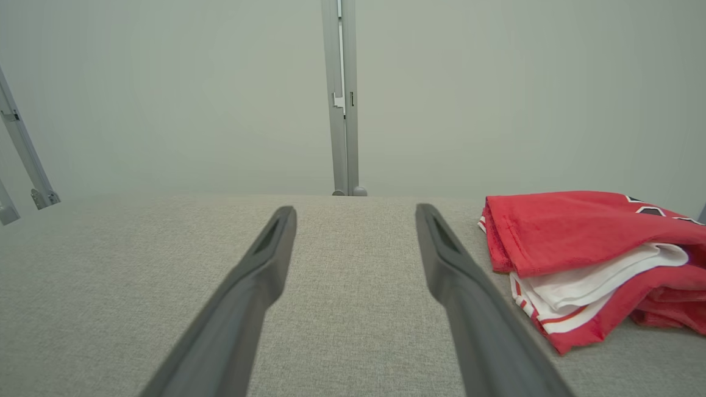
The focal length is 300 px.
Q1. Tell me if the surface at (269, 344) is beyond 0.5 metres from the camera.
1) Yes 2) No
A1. 2)

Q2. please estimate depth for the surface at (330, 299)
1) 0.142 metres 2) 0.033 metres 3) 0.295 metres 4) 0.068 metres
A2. 3)

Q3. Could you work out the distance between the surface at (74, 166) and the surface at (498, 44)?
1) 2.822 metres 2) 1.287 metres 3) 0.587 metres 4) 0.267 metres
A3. 2)

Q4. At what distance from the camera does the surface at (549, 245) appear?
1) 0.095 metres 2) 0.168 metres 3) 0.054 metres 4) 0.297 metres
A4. 4)

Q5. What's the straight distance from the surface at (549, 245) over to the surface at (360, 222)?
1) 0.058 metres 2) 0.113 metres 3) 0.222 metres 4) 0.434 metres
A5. 3)

